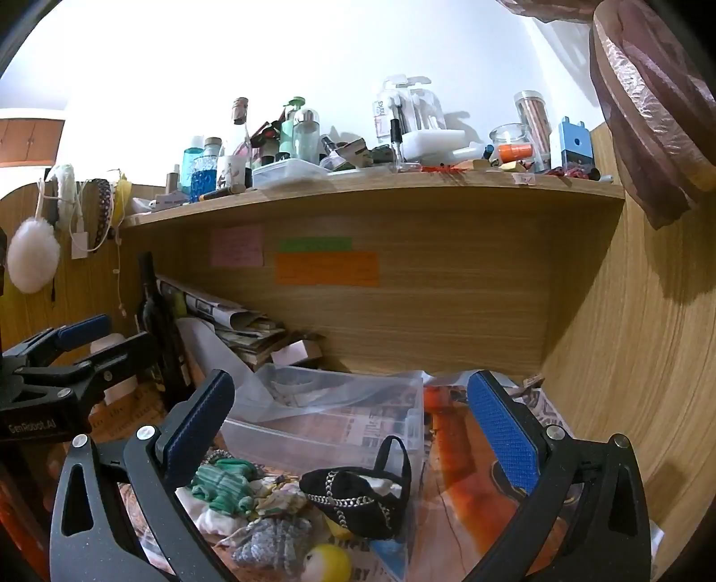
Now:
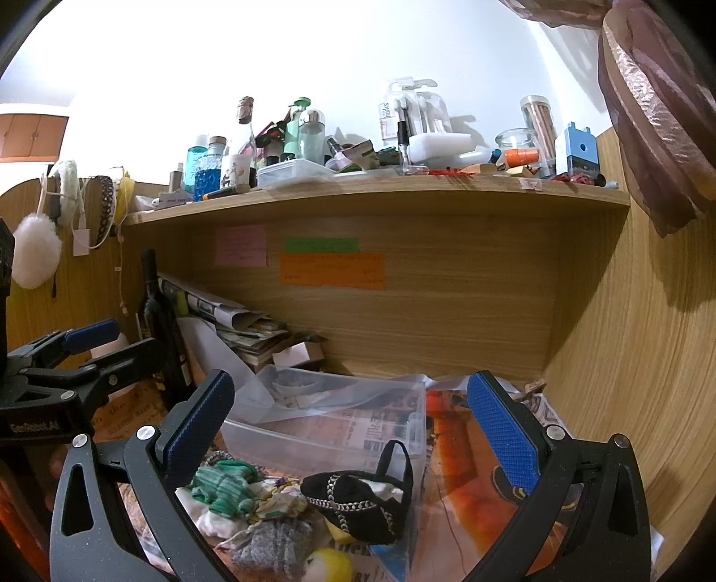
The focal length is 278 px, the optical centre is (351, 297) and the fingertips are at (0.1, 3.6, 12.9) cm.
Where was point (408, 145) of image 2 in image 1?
[401, 142]
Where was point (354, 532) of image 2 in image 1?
[352, 527]
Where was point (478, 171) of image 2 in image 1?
[471, 167]
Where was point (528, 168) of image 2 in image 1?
[522, 163]
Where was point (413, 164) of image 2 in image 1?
[406, 161]
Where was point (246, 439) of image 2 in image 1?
[246, 438]
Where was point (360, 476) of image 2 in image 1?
[358, 472]
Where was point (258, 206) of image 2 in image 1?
[253, 206]
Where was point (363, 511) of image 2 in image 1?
[361, 507]
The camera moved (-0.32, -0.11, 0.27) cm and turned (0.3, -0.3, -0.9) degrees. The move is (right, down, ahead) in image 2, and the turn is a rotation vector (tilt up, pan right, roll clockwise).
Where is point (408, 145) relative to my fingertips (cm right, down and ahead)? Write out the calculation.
Same point in image 1: (401, 142)
Lens distortion: too large to triangulate
Depth by eye ≈ 24.0 cm
Right of the camera ≈ 5.6 cm
Down from the camera ≈ -15.0 cm
From the fingertips = (right, down, depth) − fingertips = (5.6, -15.0, 24.0) − (0.1, 3.6, 12.9) = (5.5, -18.6, 11.1) cm
Between the fingers? no
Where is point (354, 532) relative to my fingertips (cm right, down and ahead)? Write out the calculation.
Same point in image 1: (352, 527)
Lens distortion: too large to triangulate
Depth by eye ≈ 16.4 cm
Right of the camera ≈ 0.2 cm
Down from the camera ≈ 19.0 cm
From the fingertips = (right, down, depth) − fingertips = (0.2, 19.0, 16.4) − (0.1, 3.6, 12.9) = (0.1, 15.4, 3.5) cm
Between the fingers? no
